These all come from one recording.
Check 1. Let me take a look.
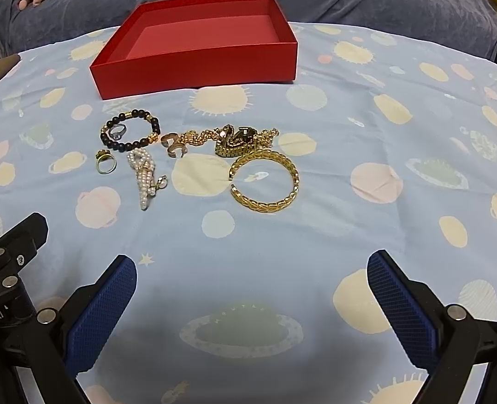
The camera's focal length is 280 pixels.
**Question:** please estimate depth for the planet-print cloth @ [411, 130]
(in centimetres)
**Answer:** 26.3 centimetres.

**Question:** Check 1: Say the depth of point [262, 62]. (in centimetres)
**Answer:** 28.4 centimetres.

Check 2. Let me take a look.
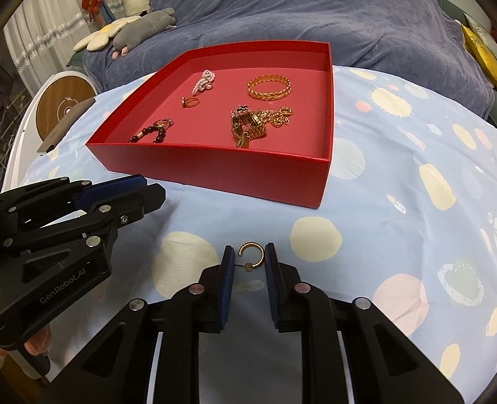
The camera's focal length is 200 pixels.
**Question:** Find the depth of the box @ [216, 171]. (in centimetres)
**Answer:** 13.3 centimetres.

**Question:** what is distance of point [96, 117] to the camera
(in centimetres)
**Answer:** 30.8 centimetres.

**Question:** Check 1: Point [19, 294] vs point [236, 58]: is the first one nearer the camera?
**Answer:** Yes.

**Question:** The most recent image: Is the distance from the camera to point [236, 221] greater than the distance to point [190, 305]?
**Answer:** Yes.

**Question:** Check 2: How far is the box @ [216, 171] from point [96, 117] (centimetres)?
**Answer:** 38.2 centimetres.

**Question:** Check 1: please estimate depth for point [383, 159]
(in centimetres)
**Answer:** 24.3 centimetres.

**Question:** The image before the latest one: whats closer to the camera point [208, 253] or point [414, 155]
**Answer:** Point [208, 253].

